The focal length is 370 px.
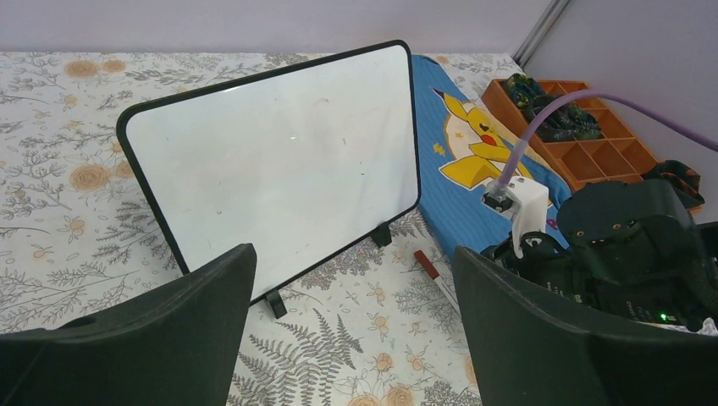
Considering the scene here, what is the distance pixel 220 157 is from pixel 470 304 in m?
0.250

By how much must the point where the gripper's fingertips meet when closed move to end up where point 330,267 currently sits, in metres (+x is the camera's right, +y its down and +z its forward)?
(-0.034, 0.055, 0.290)

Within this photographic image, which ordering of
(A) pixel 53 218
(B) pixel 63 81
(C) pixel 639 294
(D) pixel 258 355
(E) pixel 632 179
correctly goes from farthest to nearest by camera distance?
(E) pixel 632 179
(B) pixel 63 81
(A) pixel 53 218
(D) pixel 258 355
(C) pixel 639 294

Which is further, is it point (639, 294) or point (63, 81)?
point (63, 81)

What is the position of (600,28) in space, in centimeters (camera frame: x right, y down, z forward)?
(50.2, -37.4, 75.3)

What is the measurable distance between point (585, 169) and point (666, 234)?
0.468m

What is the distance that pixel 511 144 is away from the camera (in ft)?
2.098

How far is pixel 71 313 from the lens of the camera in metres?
0.342

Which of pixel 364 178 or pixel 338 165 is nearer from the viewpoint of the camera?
pixel 338 165

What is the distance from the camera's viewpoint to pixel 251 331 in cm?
37.5

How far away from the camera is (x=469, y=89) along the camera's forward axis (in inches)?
29.43

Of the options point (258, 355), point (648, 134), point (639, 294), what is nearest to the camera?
point (639, 294)

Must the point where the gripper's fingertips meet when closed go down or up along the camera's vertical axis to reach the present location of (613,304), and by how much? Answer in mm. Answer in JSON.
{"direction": "down", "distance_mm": 56}

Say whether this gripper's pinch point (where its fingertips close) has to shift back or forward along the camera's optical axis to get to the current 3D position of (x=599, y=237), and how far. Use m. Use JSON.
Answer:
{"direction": "forward", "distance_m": 0.088}

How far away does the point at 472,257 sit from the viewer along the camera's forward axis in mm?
125

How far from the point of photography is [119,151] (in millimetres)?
454

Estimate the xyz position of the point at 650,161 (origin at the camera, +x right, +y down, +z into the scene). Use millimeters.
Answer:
(554, -86, 688)

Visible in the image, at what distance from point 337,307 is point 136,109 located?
0.902ft

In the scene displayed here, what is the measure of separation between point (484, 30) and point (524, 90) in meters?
0.196

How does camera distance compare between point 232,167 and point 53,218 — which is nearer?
point 232,167

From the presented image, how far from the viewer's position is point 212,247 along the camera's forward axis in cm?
32.4

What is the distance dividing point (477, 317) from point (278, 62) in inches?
24.60

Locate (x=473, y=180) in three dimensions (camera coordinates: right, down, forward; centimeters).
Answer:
(18.0, -4.2, 58.1)

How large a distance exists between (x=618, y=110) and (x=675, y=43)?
0.139 meters

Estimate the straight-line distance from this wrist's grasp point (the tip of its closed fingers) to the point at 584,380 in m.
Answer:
0.097

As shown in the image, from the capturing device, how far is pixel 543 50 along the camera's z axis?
87.2 centimetres

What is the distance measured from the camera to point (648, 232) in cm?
23.2
